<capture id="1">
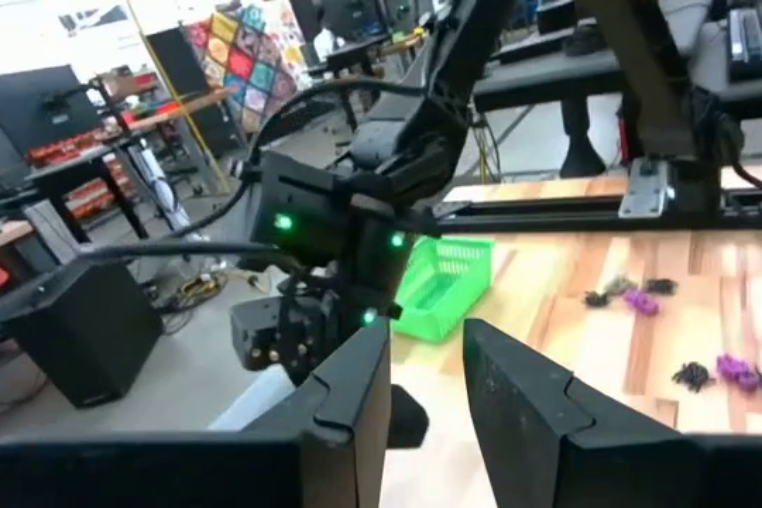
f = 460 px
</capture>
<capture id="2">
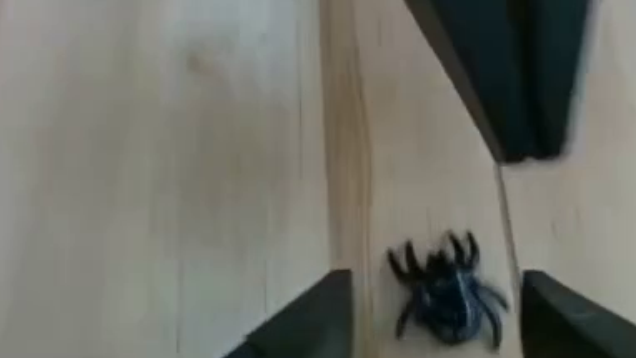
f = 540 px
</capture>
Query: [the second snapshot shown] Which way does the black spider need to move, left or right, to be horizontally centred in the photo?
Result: left
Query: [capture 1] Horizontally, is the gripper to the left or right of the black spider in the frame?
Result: left
